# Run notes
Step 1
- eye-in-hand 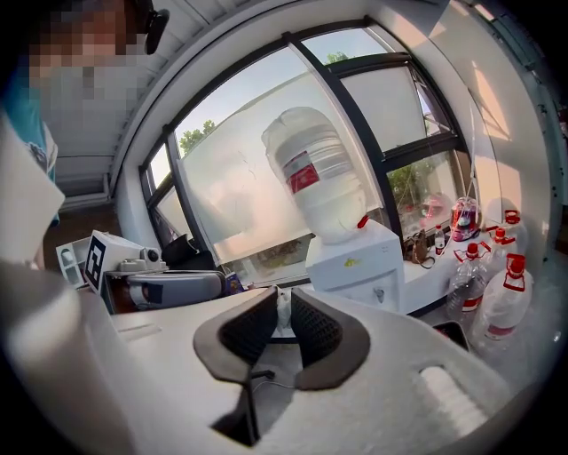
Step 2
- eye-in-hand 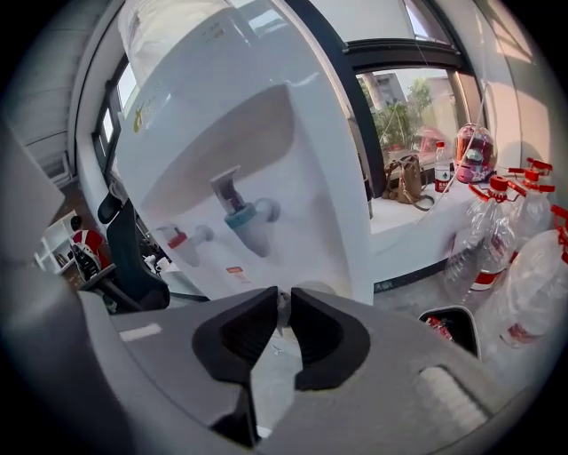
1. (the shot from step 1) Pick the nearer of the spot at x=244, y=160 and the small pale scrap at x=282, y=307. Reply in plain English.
Between the spot at x=244, y=160 and the small pale scrap at x=282, y=307, the one more in the foreground is the small pale scrap at x=282, y=307.
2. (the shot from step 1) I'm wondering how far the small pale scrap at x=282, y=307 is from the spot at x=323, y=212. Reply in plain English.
The straight-line distance between the spot at x=323, y=212 and the small pale scrap at x=282, y=307 is 33.5 centimetres.
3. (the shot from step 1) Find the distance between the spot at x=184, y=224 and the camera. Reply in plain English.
The distance from the camera to the spot at x=184, y=224 is 144.9 centimetres.
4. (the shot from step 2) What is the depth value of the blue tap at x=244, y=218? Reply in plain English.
The blue tap at x=244, y=218 appears at a camera distance of 9.2 centimetres.
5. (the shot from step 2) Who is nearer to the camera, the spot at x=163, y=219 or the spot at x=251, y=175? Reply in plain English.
Looking at the spot at x=163, y=219 and the spot at x=251, y=175, the camera sits closer to the spot at x=251, y=175.
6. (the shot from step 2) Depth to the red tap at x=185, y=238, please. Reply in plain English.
From where the picture was taken, the red tap at x=185, y=238 is about 13.9 centimetres away.
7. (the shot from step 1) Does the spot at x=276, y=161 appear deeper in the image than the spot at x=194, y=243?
no
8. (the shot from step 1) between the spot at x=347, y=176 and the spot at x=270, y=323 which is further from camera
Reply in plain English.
Measured from the camera, the farther of the spot at x=347, y=176 and the spot at x=270, y=323 is the spot at x=347, y=176.
